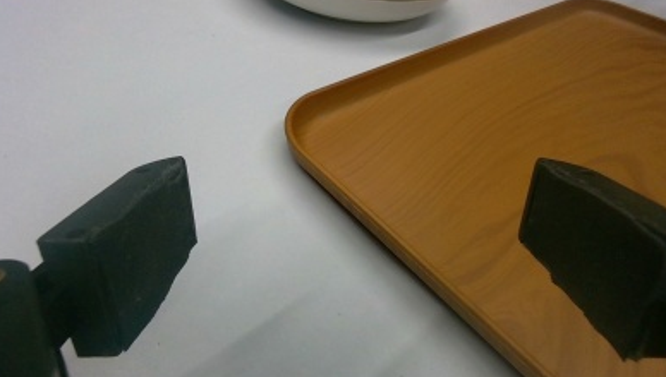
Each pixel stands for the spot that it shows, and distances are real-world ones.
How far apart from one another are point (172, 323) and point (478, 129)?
173mm

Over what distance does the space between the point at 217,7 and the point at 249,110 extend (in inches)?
5.22

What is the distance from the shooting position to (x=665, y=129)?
0.740ft

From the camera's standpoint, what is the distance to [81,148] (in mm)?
161

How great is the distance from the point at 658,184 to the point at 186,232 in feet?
0.733

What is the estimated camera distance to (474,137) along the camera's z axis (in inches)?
7.74

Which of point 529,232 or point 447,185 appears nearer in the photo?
point 529,232

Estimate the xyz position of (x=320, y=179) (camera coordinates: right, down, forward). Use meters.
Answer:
(-0.005, -0.004, 0.154)

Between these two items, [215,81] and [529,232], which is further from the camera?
[215,81]

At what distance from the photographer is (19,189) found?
0.466ft

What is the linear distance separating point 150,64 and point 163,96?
0.035 m

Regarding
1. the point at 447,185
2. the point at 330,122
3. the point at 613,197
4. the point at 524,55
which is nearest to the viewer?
the point at 613,197

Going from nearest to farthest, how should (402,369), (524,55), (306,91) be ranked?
(402,369) → (306,91) → (524,55)

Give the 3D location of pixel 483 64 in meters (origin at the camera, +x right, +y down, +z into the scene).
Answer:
(0.104, -0.086, 0.258)

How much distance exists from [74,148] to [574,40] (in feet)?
1.188

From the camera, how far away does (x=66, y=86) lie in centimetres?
18.9

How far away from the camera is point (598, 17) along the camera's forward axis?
1.158 ft

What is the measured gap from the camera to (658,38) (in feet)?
1.089

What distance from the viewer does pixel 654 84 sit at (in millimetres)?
268

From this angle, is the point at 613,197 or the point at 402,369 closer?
the point at 613,197

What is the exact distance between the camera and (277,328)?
0.117m

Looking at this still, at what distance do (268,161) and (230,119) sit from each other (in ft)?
0.120

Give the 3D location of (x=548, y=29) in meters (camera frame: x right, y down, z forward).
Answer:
(0.184, -0.136, 0.318)
